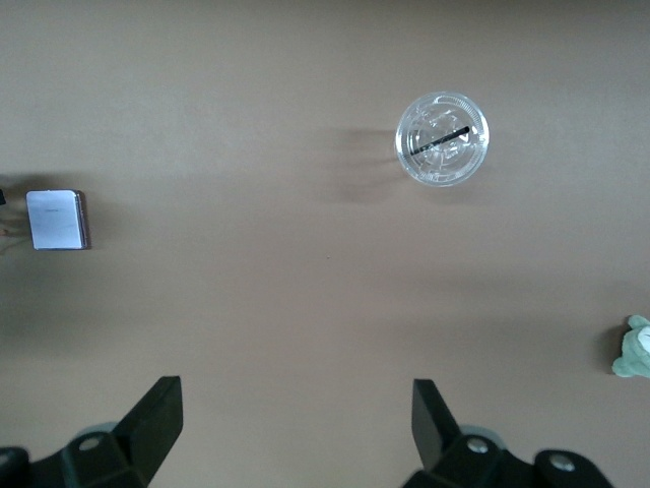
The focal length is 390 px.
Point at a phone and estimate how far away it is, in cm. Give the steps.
Position in the image: (57, 223)
Opposite edges: (53, 190), (60, 249)
Apparent size = √((60 - 53)² + (249 - 190)²) = 59 px
True size ≈ 8.5 cm
Depth = focal length × true size / apparent size = 390 × 8.5 / 59 = 56.2 cm
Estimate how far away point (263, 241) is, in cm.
57.8
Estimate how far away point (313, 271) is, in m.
0.58
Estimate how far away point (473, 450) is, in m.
0.10
